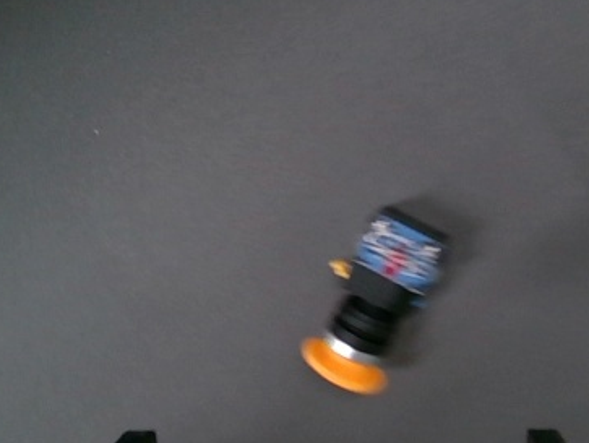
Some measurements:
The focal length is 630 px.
depth to point (434, 200): 28.0 cm
point (93, 307) range from camera: 33.8 cm
point (302, 359) to point (93, 307) straight line: 11.3 cm
